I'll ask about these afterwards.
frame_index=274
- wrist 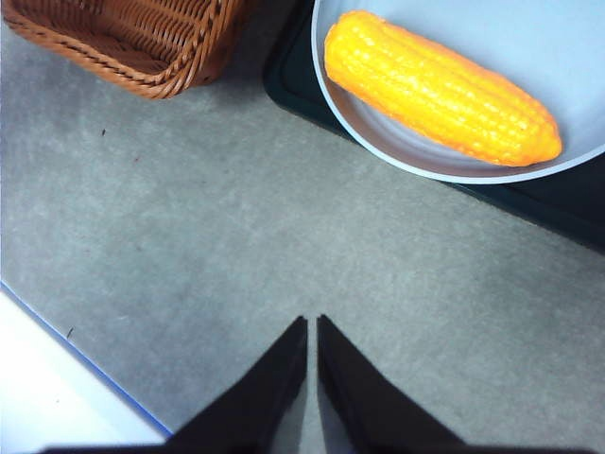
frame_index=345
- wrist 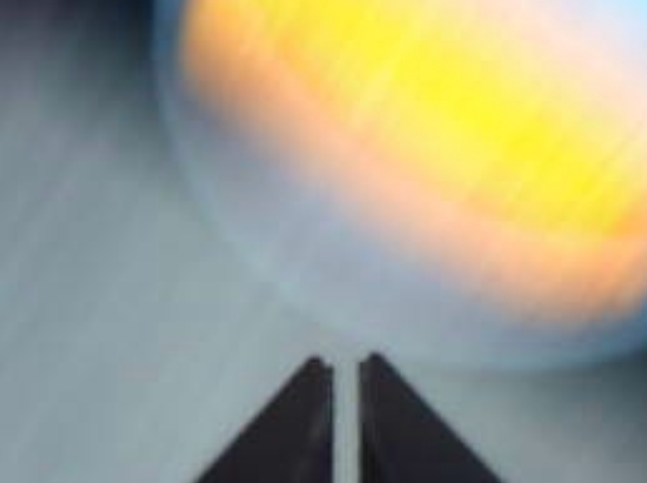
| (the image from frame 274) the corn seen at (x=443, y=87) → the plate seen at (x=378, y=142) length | 4.6cm. |
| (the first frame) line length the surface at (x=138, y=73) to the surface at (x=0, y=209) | 21.3cm. |
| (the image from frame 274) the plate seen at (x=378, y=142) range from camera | 24.3cm. |
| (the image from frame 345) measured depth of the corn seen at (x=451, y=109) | 26.2cm. |
